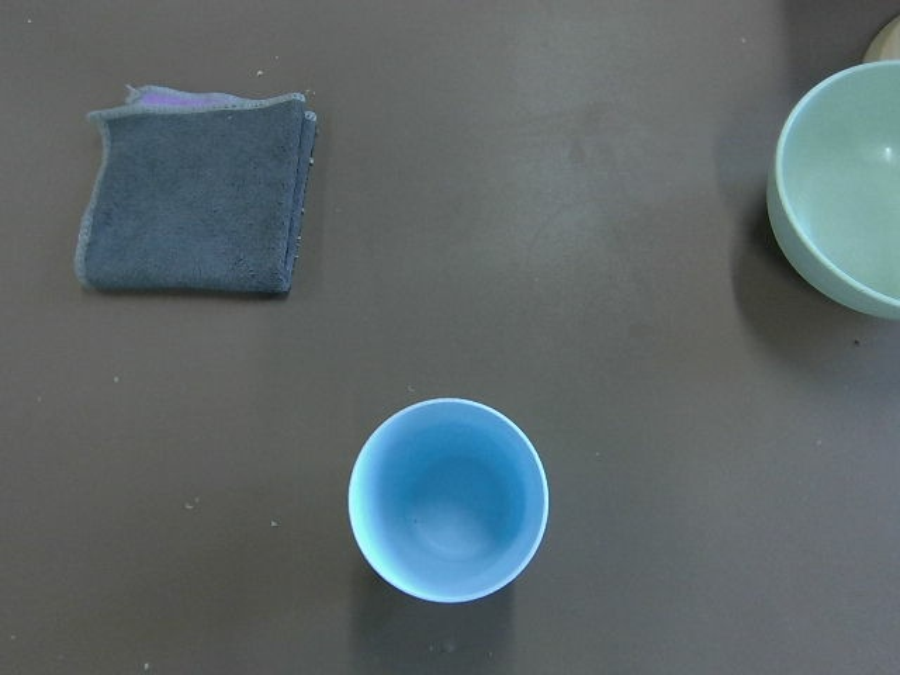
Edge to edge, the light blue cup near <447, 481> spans 8 centimeters.
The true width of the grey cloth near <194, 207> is 12 centimeters.
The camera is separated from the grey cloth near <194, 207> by 38 centimeters.
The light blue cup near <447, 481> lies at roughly 33 centimeters from the camera.
